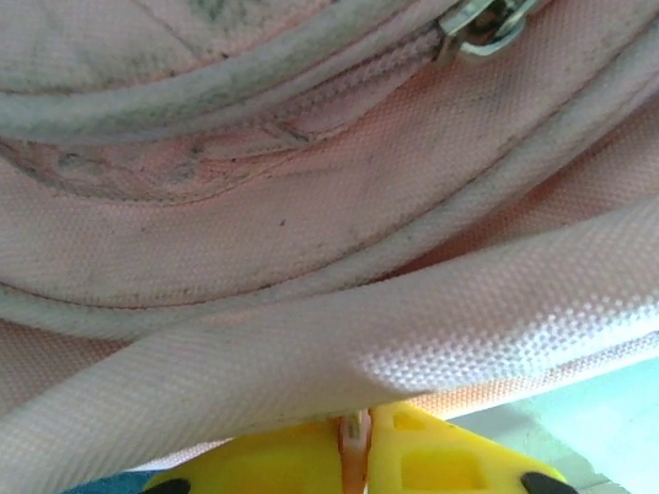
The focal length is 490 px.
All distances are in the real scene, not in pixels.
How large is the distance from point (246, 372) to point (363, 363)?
0.02 metres

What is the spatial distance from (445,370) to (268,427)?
0.03 metres

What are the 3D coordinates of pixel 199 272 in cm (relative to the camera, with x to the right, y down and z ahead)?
(-2.9, 0.6, 11.0)

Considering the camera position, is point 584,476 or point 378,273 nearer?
point 378,273

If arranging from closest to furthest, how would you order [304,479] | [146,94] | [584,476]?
[304,479], [146,94], [584,476]

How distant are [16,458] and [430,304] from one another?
71mm

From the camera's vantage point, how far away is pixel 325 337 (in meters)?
0.08

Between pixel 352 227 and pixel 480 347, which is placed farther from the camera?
pixel 352 227

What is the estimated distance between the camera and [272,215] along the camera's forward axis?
11.2cm

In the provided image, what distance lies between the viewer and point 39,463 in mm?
79

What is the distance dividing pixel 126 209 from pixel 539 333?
91 mm

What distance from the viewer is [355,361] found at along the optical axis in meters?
0.07

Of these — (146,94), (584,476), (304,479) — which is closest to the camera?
(304,479)

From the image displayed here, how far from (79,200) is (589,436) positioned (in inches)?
7.35

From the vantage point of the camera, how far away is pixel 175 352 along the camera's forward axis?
80mm

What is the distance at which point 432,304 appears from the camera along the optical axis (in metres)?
0.07

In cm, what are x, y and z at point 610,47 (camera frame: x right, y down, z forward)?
(5.8, -4.1, 9.7)

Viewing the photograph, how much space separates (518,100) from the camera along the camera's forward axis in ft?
0.34

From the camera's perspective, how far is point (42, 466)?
79mm

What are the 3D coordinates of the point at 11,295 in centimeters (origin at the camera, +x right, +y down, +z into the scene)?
(-7.2, 1.1, 11.1)

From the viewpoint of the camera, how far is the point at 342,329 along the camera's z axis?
7.8cm

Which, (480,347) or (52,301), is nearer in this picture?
(480,347)

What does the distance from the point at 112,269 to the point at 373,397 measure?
0.07 meters
